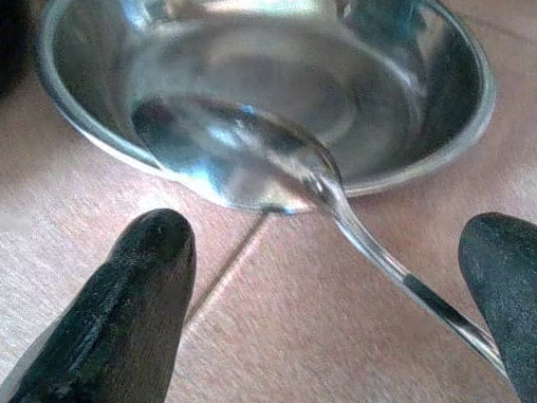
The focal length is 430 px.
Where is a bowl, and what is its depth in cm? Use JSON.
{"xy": [339, 48], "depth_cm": 20.8}
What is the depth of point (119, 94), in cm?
17.2
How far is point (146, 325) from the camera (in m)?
0.069
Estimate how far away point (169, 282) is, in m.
0.080
